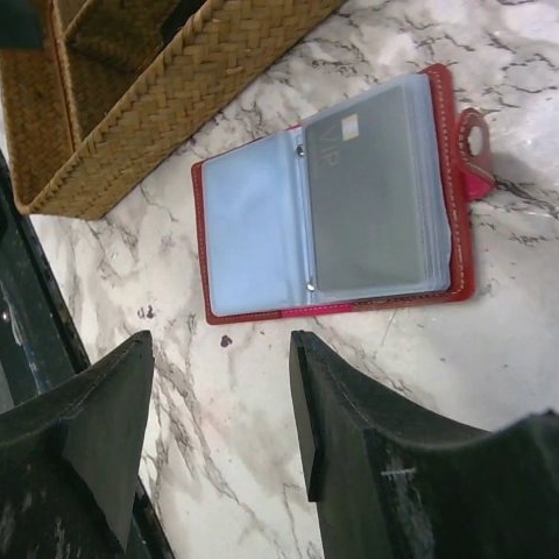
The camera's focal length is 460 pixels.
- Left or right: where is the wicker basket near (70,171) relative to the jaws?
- left
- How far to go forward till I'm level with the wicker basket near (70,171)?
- 17.4 centimetres
